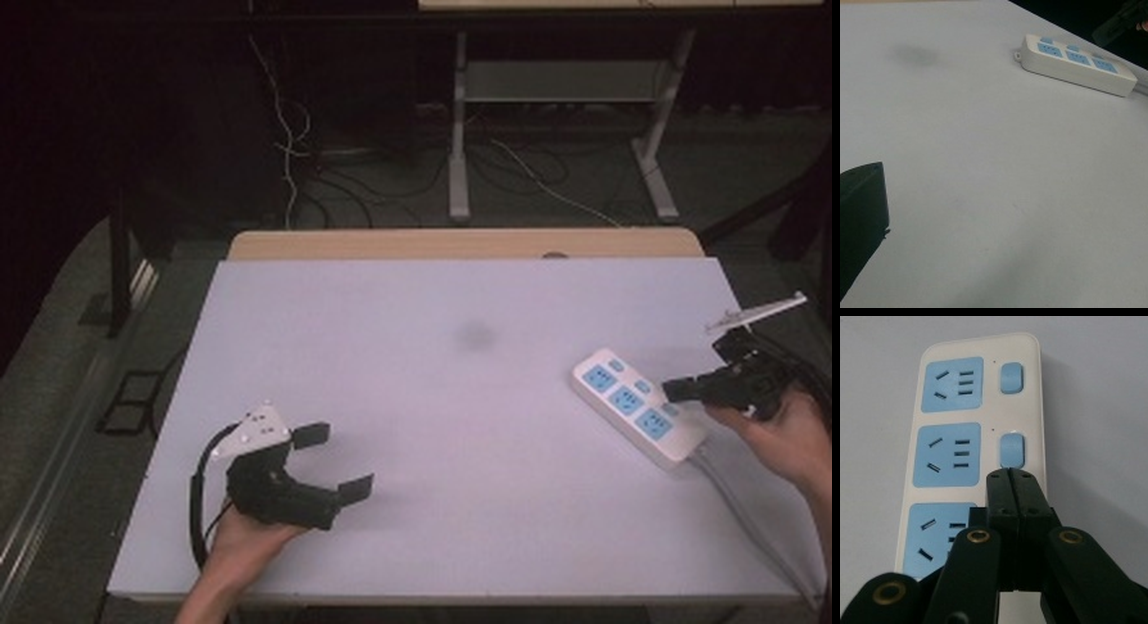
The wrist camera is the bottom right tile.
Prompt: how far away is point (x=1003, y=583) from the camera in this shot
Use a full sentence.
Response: The distance between the lens and point (x=1003, y=583) is 7.6 cm.

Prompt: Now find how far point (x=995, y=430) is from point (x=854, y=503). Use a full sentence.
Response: Point (x=995, y=430) lies at a distance from point (x=854, y=503) of about 10.3 cm.

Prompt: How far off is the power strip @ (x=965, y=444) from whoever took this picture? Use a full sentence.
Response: Relative to the camera, the power strip @ (x=965, y=444) sits at a depth of 13.9 cm.

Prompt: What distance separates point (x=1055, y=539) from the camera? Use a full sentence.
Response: Point (x=1055, y=539) has a depth from the camera of 6.9 cm.

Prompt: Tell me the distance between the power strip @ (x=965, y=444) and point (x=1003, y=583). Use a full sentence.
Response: Taking depth into account, the power strip @ (x=965, y=444) and point (x=1003, y=583) are 7.9 cm apart.

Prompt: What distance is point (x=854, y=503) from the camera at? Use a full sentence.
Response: The depth of point (x=854, y=503) is 17.2 cm.

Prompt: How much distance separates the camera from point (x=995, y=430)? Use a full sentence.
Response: In this image, the depth of point (x=995, y=430) is roughly 13.9 cm.

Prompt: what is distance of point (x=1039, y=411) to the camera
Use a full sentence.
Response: The range from the camera to point (x=1039, y=411) is 13.9 cm.

